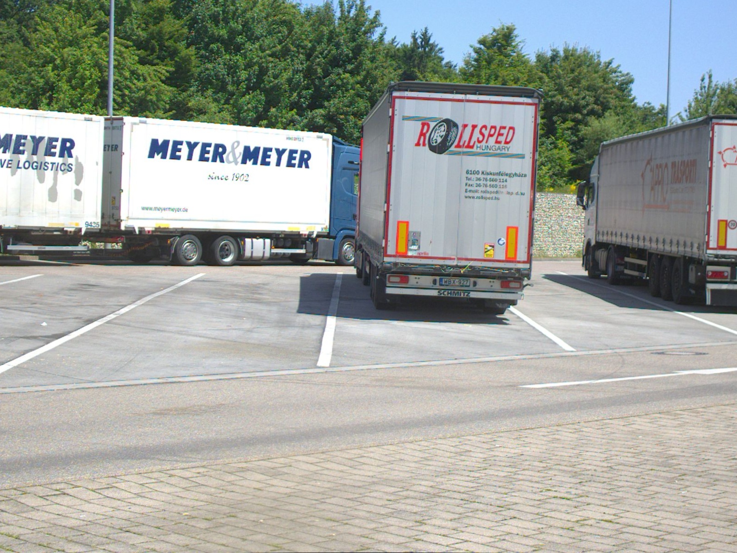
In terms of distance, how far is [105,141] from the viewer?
137 feet

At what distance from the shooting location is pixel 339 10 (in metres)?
59.8

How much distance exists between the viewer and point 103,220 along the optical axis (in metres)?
42.0

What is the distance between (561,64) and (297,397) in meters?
59.8

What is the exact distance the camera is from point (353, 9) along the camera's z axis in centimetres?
6201

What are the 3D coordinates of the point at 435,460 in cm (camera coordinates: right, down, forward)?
(42, 115, 993)

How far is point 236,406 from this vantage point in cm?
1430

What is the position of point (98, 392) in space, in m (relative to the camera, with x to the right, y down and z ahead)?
(-2.66, 1.13, 15.51)

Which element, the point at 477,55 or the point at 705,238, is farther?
the point at 477,55

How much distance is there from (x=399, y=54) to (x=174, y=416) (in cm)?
5099

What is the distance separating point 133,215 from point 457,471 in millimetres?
33999

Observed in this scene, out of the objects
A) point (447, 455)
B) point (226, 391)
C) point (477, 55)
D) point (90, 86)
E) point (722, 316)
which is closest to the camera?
point (447, 455)

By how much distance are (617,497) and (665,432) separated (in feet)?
9.12

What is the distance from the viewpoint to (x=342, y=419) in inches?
515

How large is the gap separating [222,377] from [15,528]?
1009 centimetres

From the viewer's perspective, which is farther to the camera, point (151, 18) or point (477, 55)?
point (477, 55)

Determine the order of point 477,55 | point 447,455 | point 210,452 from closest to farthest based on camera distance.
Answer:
1. point 447,455
2. point 210,452
3. point 477,55

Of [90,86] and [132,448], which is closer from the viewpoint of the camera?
[132,448]

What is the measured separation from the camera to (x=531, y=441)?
1084 cm

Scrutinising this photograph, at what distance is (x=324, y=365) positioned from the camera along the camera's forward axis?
19.1 m

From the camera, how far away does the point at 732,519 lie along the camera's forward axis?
8240 millimetres

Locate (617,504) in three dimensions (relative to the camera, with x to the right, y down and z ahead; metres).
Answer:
(1.35, 1.23, 8.55)

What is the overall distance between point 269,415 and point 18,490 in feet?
14.8
